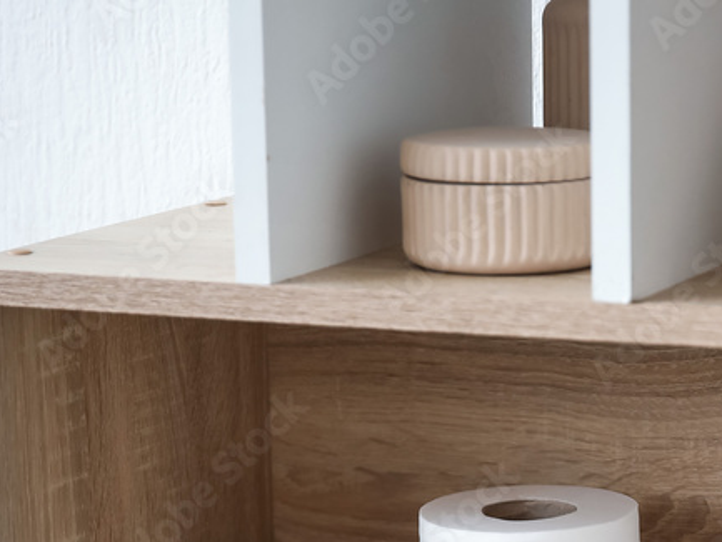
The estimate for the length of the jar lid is 0.08 meters.
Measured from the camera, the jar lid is 1.24 meters away.
